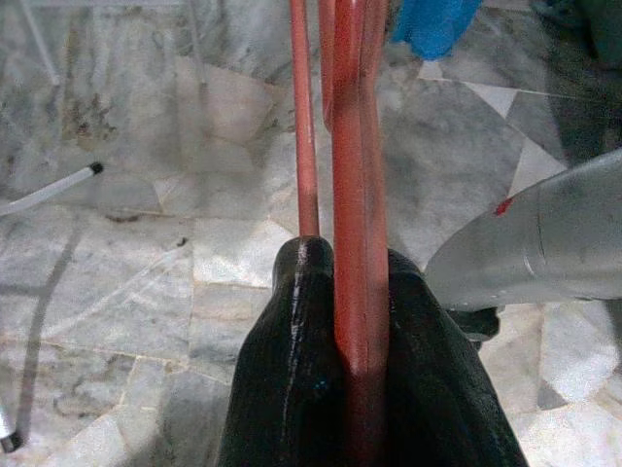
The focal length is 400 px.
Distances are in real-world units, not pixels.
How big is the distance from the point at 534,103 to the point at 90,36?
4.039ft

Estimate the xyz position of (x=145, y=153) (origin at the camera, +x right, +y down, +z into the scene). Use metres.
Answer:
(-0.411, -0.192, 0.955)

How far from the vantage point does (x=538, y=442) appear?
73.0cm

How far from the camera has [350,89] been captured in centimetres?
6.5

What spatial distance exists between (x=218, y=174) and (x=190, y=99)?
0.24m

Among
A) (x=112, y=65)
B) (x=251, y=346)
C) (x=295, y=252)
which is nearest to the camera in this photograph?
(x=251, y=346)

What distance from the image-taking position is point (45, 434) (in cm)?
71.8

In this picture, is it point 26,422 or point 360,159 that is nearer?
point 360,159

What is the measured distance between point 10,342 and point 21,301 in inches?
3.29

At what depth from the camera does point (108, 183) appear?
0.92m

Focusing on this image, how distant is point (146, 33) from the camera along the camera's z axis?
1.12m

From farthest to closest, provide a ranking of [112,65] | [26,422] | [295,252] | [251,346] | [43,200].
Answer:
[112,65], [43,200], [26,422], [295,252], [251,346]

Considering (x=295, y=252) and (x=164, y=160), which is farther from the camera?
(x=164, y=160)

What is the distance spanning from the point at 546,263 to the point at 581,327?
674mm

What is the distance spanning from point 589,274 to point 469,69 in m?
1.00

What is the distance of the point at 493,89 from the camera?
41.74 inches

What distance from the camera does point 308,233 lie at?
107mm

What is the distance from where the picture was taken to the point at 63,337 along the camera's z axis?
0.78 meters

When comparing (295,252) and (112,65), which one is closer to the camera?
(295,252)

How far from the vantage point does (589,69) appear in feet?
3.55

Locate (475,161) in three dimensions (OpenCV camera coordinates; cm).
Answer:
(38.9, -17.4, 97.0)

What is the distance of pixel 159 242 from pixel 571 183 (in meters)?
0.79

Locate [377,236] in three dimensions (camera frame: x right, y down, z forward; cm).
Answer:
(1.0, 0.1, 6.4)
